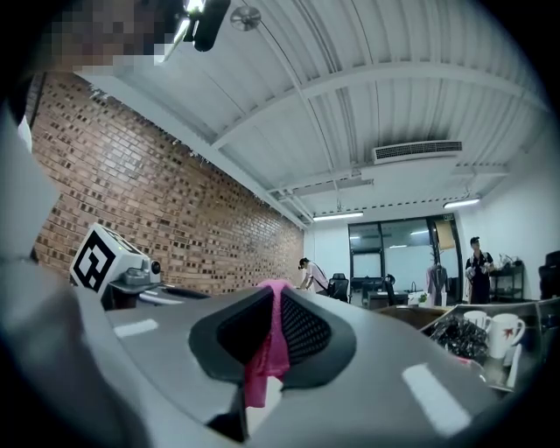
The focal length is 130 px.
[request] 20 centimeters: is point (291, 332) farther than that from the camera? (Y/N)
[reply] N
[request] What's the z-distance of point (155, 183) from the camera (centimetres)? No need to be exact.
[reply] Maybe 133 centimeters.
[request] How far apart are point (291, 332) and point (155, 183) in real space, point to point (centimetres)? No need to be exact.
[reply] Roughly 207 centimeters in a straight line.
